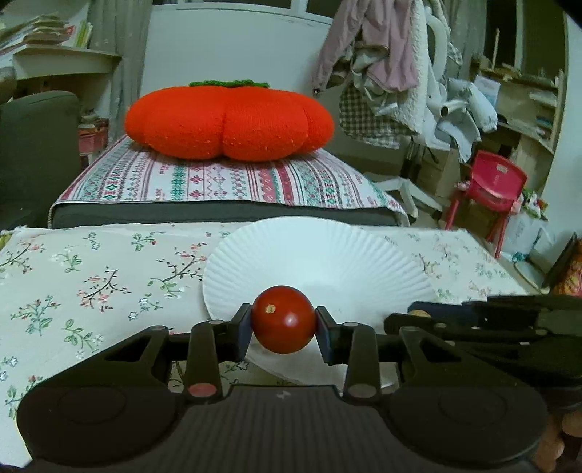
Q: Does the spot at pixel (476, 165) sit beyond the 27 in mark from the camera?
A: Yes.
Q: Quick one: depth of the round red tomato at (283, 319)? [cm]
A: The camera sees the round red tomato at (283, 319) at a depth of 13.1 cm.
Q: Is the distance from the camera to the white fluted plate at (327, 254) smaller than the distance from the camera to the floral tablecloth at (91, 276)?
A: No.
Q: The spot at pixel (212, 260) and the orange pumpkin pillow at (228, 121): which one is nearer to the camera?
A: The spot at pixel (212, 260) and the orange pumpkin pillow at (228, 121) differ in depth, and the closer of them is the spot at pixel (212, 260).
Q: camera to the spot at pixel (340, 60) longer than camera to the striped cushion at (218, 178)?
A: Yes.
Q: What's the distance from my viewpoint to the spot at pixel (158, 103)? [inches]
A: Along the camera's viewing axis, the spot at pixel (158, 103) is 12.9 in out.
